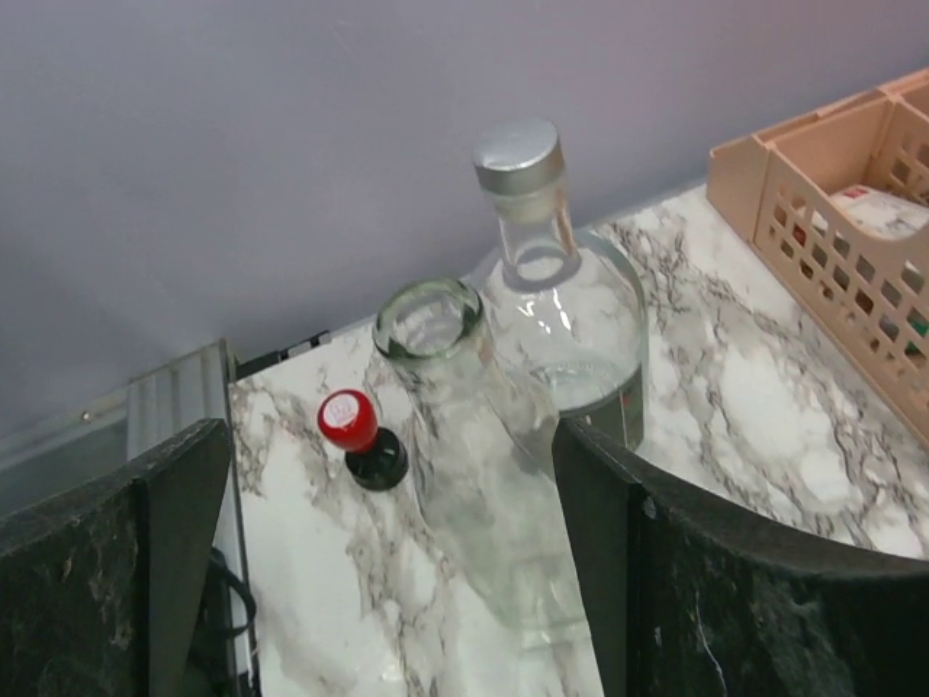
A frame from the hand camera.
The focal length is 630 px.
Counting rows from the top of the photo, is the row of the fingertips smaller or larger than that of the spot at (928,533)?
Smaller.
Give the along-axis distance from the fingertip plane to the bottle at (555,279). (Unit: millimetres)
Approximately 122 millimetres.
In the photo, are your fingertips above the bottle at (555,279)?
No.
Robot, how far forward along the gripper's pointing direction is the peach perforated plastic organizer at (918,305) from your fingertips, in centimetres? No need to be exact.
Approximately 14 centimetres.
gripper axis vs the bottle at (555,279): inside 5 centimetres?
No.
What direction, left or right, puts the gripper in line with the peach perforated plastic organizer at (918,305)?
Right.
